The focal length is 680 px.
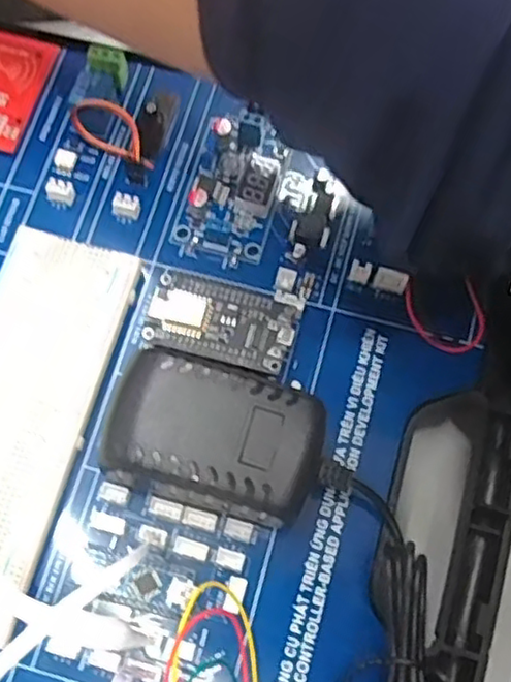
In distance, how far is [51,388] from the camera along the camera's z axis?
0.265 meters

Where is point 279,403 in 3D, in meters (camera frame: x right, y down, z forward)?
(0.008, 0.023, 0.244)

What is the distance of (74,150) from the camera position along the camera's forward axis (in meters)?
0.324

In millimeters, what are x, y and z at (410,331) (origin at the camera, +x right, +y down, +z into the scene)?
(65, -3, 297)

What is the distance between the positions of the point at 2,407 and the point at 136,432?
0.064 metres

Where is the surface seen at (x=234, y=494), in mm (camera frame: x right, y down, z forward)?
(-7, 54, 233)

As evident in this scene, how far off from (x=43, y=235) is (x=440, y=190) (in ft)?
0.561

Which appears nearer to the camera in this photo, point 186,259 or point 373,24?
point 373,24

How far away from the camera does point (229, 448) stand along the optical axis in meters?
0.235

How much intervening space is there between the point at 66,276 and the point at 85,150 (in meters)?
0.070

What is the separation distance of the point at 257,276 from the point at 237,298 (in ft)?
0.076

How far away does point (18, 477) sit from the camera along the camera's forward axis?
0.823ft

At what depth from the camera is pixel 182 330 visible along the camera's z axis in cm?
27.6

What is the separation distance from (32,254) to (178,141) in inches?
3.41

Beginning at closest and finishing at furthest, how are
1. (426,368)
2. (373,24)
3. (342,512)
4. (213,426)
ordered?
1. (373,24)
2. (213,426)
3. (342,512)
4. (426,368)

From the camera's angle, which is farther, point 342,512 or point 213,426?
point 342,512

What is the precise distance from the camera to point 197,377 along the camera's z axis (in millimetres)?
246

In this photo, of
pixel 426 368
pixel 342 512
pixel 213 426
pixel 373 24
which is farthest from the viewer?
pixel 426 368

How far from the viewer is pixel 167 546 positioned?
0.808 ft

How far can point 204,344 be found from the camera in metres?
0.274

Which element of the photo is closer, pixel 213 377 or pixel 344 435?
pixel 213 377

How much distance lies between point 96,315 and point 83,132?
0.093 m

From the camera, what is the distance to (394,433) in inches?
10.98
